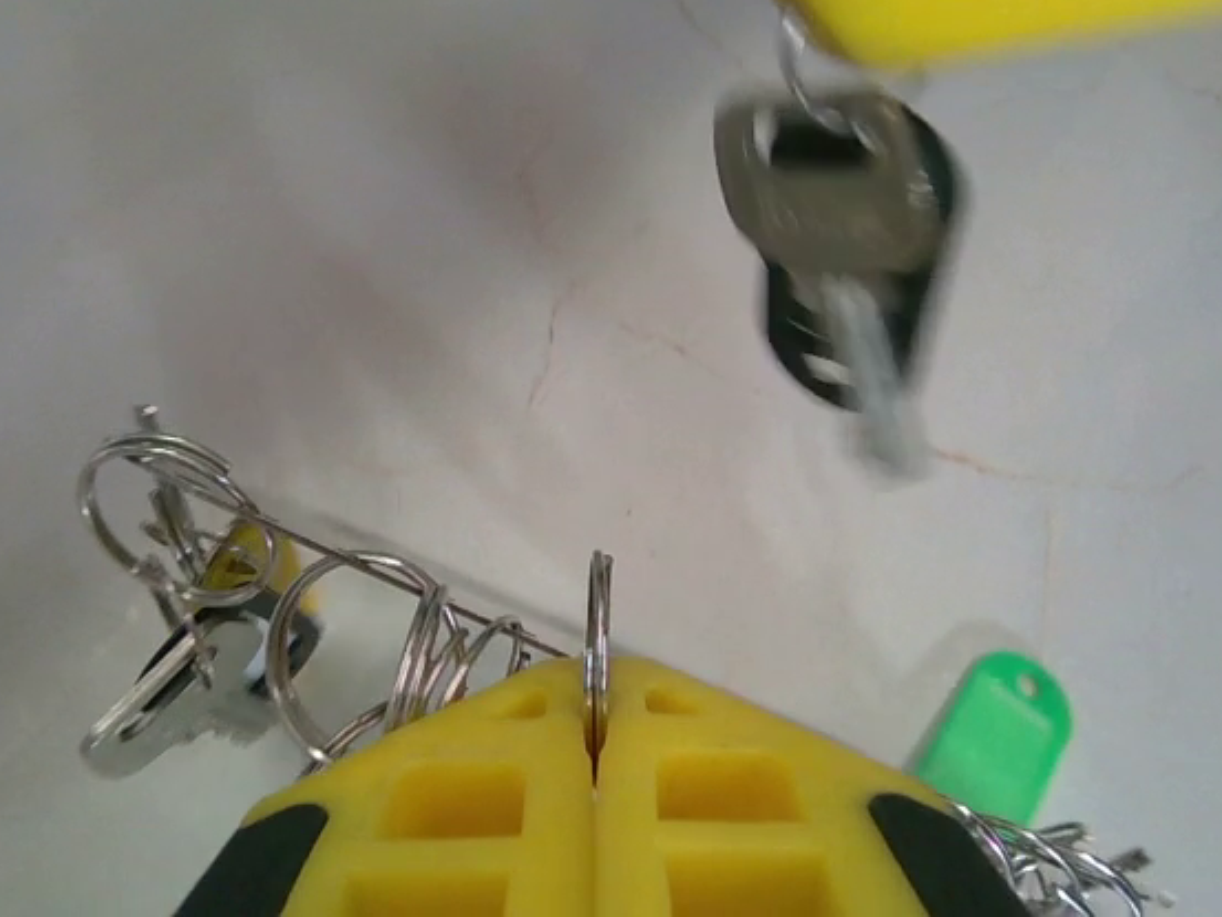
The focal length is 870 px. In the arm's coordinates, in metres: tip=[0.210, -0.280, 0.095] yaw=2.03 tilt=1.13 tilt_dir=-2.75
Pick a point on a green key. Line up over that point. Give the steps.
Green key: pixel (993, 734)
Where the gripper would land: (539, 855)
Error right in the picture ~ 0.093 m
Error up in the picture ~ 0.023 m
Picture right, in the arm's axes = (cos(yaw), sin(yaw)) = (cos(2.03), sin(2.03)) = (-0.443, 0.896)
Picture up, in the arm's axes = (-sin(yaw), cos(yaw)) = (-0.896, -0.443)
Move = error right * picture right + error up * picture up = 0.093 * (-0.443, 0.896) + 0.023 * (-0.896, -0.443) = (-0.062, 0.073) m
Goal = tip + move = (0.210, -0.280) + (-0.062, 0.073) = (0.148, -0.207) m
Distance to move = sqrt((-0.062)**2 + 0.073**2) = 0.096 m
Lined up before moving (within 0.02 m)? 0.096 >= 0.02, so no
